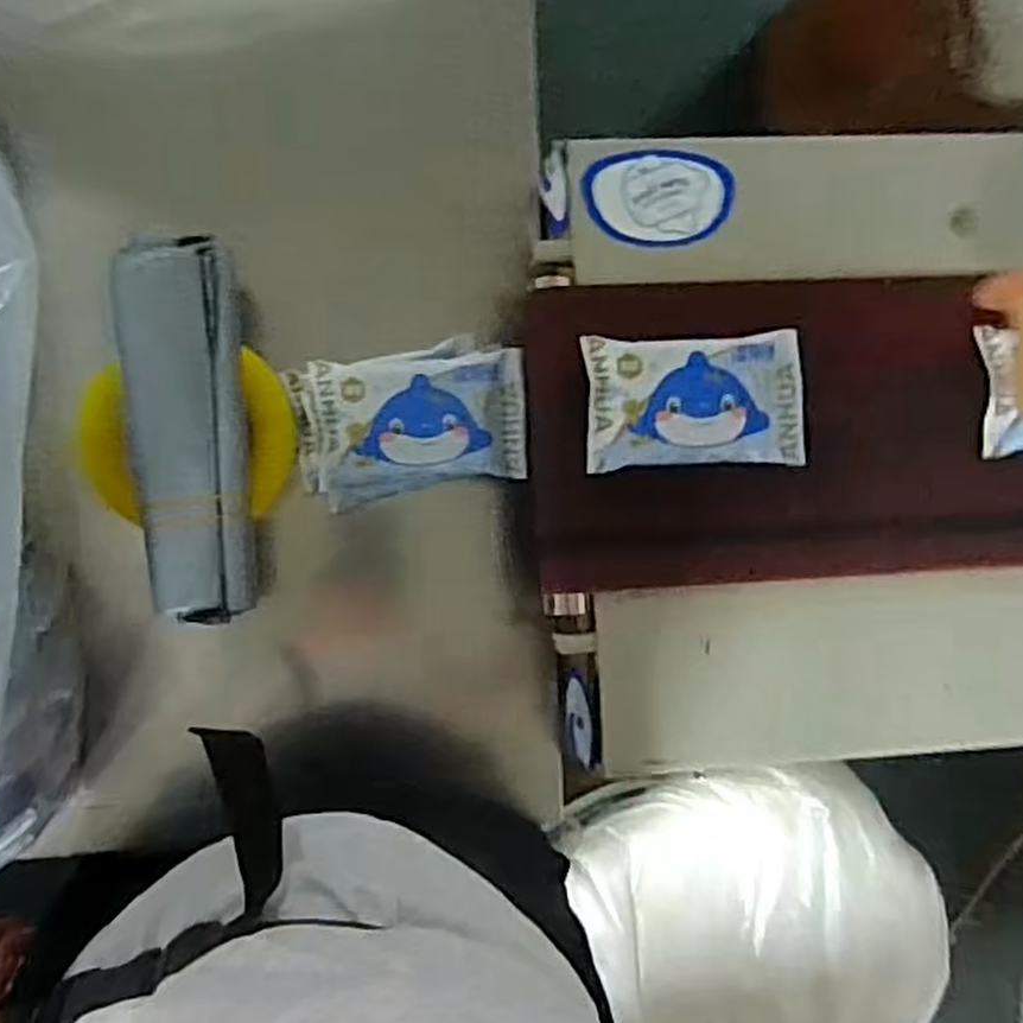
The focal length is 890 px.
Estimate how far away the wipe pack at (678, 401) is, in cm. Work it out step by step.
Edges: (587, 406), (803, 396)
True span ≈ 13.9 cm
Span in pixels = √((803 - 587)² + (406 - 396)²) = 216 px
Depth = focal length × true span / span in pixels = 890 × 13.9 / 216 = 57.3 cm
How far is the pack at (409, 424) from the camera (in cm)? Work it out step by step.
Edges: (300, 440), (525, 406)
True span ≈ 15.2 cm
Span in pixels = √((525 - 300)² + (440 - 406)²) = 228 px
Depth = focal length × true span / span in pixels = 890 × 15.2 / 228 = 59.3 cm
